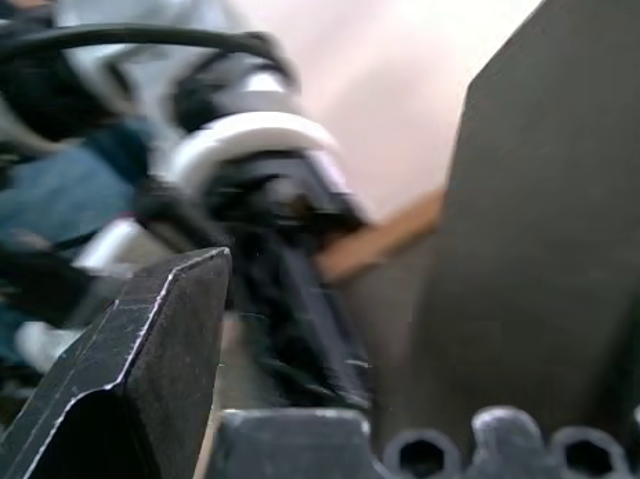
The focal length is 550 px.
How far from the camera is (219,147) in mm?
188

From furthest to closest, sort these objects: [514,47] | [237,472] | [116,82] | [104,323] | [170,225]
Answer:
[116,82], [170,225], [514,47], [104,323], [237,472]

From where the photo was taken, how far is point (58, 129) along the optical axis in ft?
0.880

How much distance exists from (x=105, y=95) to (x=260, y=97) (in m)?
0.085

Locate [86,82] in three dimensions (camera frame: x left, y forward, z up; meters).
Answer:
(0.101, 0.247, 0.069)

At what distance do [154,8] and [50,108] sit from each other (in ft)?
0.247

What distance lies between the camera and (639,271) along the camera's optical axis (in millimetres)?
80

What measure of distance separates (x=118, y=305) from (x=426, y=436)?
0.145 ft

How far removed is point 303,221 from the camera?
0.182 meters

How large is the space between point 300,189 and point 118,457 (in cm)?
13.0

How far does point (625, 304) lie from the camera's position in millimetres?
80

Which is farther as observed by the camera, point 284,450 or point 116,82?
point 116,82

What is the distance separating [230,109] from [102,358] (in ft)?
0.504

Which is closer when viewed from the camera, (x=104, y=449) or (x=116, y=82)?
(x=104, y=449)

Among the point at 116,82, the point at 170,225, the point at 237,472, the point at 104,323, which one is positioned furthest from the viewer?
the point at 116,82

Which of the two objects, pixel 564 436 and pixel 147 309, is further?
pixel 147 309

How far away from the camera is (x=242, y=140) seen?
189 millimetres

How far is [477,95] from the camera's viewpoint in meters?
0.104

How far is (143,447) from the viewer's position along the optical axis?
6.4 cm

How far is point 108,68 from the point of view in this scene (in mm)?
239

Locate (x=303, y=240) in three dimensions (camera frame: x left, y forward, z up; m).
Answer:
(0.005, 0.180, -0.001)

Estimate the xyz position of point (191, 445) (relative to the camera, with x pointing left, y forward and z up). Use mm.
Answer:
(18, 77, -29)
